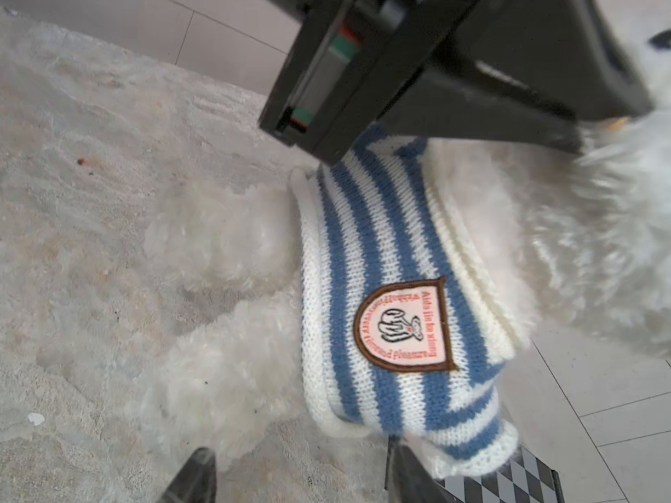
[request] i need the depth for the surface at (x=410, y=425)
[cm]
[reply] Around 14 cm
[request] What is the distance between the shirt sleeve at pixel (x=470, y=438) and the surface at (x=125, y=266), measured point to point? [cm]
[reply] Around 30 cm
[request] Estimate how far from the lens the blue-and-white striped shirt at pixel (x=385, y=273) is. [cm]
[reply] Around 14 cm
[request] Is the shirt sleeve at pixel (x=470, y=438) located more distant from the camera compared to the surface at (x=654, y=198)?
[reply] Yes
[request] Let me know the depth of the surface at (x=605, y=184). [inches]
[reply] Around 5 in
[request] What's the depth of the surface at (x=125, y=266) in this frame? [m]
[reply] Around 0.31 m
